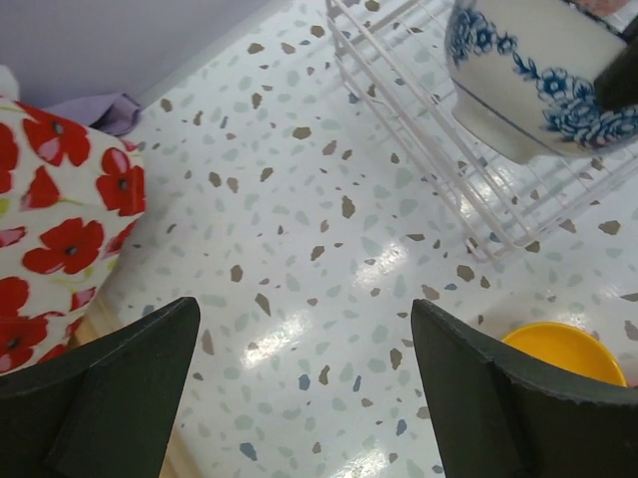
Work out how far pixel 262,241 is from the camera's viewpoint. 16.8 inches.
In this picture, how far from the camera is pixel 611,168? 15.4 inches.
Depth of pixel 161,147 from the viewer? 18.2 inches.
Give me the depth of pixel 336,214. 16.6 inches.
